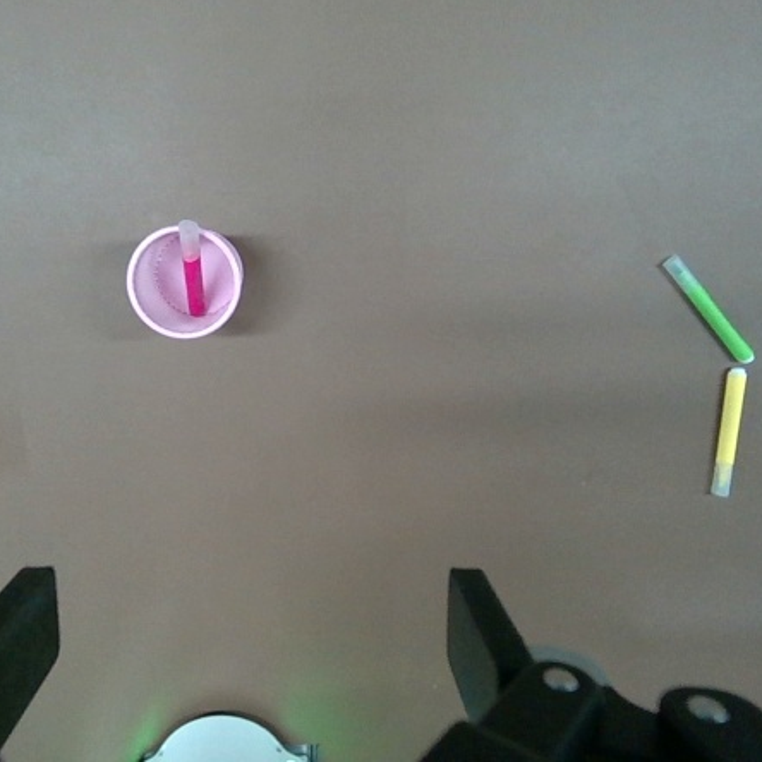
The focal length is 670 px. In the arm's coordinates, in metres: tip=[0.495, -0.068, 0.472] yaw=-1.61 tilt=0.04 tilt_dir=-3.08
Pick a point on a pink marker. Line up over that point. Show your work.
Pink marker: at (189, 230)
Spot straight below the gripper: (283, 360)
Error right in the image ≈ -0.067 m
Error up in the image ≈ 0.116 m
Image right, in the arm's axes = (cos(yaw), sin(yaw)) = (cos(-1.61), sin(-1.61)) = (-0.039, -0.999)
Image up, in the arm's axes = (-sin(yaw), cos(yaw)) = (0.999, -0.039)
Move = error right · image right + error up · image up = -0.067 · (-0.039, -0.999) + 0.116 · (0.999, -0.039) = (0.118, 0.062) m
New position = tip + move = (0.495, -0.068) + (0.118, 0.062) = (0.613, -0.006) m
Length of the move = √(0.118² + 0.062²) = 0.133 m
Lined up to begin with (within 0.02 m)? 0.133 ≥ 0.02, so no
